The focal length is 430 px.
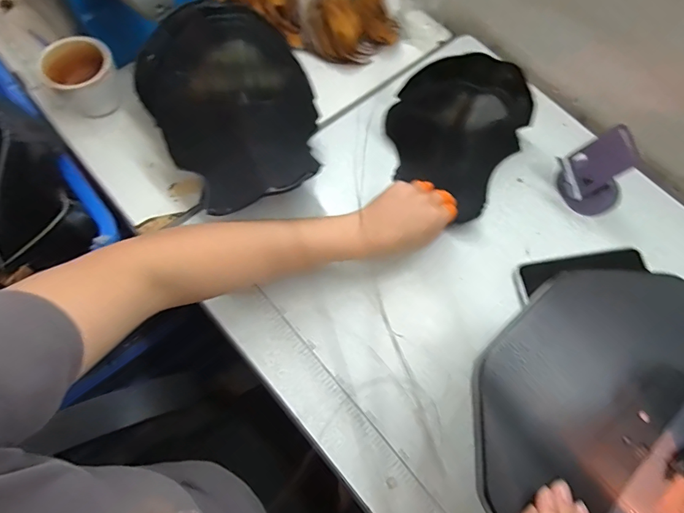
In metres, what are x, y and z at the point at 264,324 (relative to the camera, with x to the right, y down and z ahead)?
(-0.085, 0.076, 0.494)

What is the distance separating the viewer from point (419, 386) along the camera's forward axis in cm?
47.5

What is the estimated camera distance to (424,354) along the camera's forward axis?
490 millimetres

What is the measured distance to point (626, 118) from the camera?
0.552 metres

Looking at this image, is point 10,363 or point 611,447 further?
point 611,447

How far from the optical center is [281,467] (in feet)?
1.922

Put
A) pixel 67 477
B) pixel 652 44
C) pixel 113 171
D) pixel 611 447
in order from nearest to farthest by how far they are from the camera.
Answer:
1. pixel 67 477
2. pixel 611 447
3. pixel 652 44
4. pixel 113 171

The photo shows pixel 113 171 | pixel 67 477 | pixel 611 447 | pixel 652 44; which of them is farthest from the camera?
pixel 113 171

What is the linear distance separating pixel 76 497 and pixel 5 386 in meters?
0.071

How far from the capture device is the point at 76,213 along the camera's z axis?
1.740 ft

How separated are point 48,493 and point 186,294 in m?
0.192

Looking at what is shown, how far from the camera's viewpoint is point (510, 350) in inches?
11.88

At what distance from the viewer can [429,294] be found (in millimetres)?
509

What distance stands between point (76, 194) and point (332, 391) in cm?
37.4

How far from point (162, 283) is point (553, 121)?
0.533 metres

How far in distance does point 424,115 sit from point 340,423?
0.365 metres

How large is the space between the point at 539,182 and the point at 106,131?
1.899 ft

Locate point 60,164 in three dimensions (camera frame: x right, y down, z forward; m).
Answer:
(-0.315, -0.104, 0.515)

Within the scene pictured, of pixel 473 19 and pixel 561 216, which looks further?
pixel 473 19

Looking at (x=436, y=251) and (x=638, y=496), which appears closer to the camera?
(x=638, y=496)

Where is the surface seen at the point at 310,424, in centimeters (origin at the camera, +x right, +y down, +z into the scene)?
(-3.2, 17.4, 45.4)

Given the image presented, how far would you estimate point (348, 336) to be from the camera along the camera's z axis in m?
0.494

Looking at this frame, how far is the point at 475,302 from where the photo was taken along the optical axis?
0.501 m
